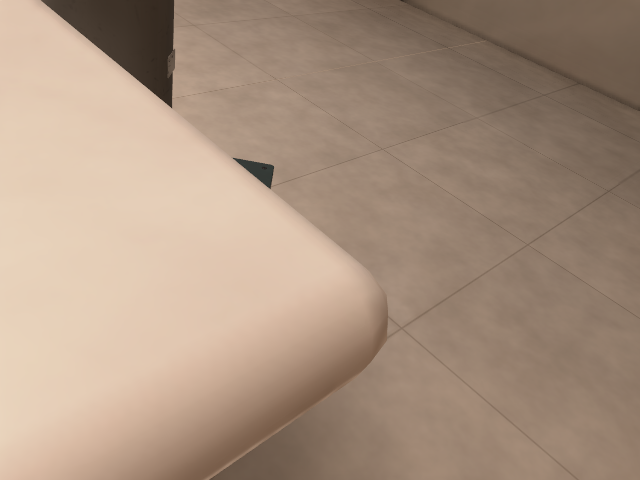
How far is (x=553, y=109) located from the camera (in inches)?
100.84

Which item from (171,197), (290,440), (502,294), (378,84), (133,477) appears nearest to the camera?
(133,477)

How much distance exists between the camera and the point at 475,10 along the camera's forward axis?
10.539 ft

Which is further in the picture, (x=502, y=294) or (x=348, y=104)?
(x=348, y=104)

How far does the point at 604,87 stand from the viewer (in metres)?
2.841

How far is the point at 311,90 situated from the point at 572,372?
1.453m

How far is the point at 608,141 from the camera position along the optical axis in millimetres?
2387

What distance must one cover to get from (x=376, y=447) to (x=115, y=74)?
2.921 ft

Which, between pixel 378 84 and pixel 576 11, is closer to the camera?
pixel 378 84

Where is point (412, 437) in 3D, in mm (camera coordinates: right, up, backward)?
(179, -381, -1066)

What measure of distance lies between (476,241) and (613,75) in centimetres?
176.9

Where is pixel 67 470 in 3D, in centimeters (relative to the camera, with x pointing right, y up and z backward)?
(-6.8, -6.2, -14.9)

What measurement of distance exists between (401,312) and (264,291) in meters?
1.152

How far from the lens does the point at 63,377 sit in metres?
0.164

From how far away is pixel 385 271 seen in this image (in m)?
1.436

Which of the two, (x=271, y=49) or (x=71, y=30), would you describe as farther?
(x=271, y=49)

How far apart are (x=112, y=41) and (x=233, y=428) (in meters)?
0.658

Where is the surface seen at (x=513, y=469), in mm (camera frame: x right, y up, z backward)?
(369, -438, -1053)

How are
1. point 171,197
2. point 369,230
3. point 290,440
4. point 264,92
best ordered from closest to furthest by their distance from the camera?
point 171,197, point 290,440, point 369,230, point 264,92

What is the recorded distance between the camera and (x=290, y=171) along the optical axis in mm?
1726

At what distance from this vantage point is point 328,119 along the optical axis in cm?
205.4

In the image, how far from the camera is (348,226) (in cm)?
155.9

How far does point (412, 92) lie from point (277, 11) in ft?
3.262
